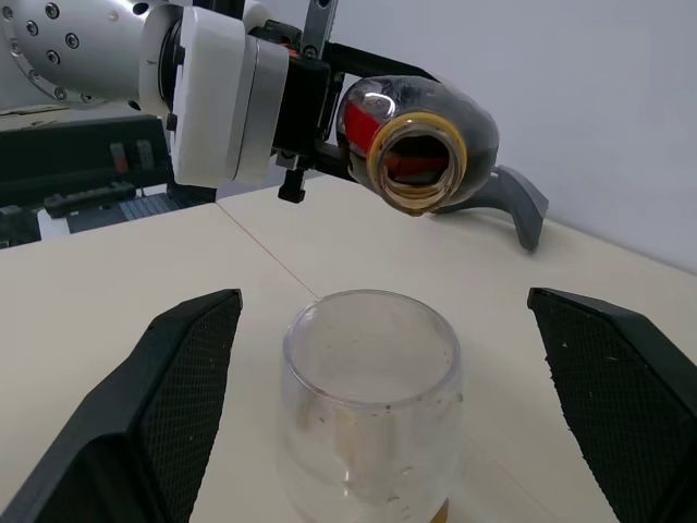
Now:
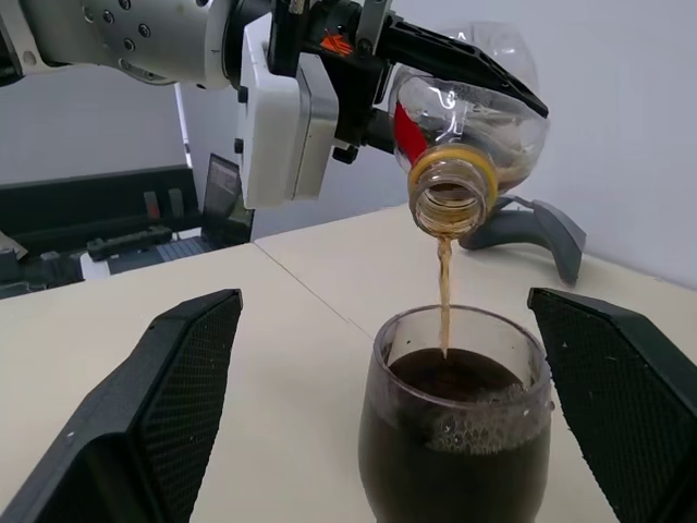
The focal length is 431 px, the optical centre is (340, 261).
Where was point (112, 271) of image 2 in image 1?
[72, 230]
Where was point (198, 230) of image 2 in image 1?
[164, 187]
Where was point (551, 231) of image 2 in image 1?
[514, 198]
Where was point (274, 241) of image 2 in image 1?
[239, 203]
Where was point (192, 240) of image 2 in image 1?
[157, 197]
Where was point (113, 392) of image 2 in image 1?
on the gripper
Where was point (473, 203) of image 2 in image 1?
moved
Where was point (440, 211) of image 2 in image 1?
moved
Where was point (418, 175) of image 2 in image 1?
moved
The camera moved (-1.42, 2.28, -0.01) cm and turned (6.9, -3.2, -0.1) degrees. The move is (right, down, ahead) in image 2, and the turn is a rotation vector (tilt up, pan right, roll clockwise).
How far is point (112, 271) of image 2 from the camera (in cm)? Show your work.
Match in image 1: (72, 230)
Lens distortion: small
Corrected for the turn = (72, 230) rotated by (-6.9, 3.2, 0.1) degrees = (105, 282)
Disparity in y = 282 - 271 = 11 px
Pixels from centre = 282 - 261 = 21 px
Depth = (focal length × move down - pixels from centre × move ahead) / disparity = (431 × 2.28 - 21 × (-0.01)) / 11 = (982.68 - (-0.21)) / 11 = 982.89 / 11 = 89.4 cm
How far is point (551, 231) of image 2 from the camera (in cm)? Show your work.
Match in image 1: (514, 198)
Lens distortion: small
Corrected for the turn = (514, 198) rotated by (-6.9, 3.2, 0.1) degrees = (541, 250)
Disparity in y = 250 - 231 = 19 px
Pixels from centre = 250 - 261 = -11 px
Depth = (focal length × move down - pixels from centre × move ahead) / disparity = (431 × 2.28 - (-11) × (-0.01)) / 19 = (982.68 - 0.11) / 19 = 982.57 / 19 = 51.7 cm
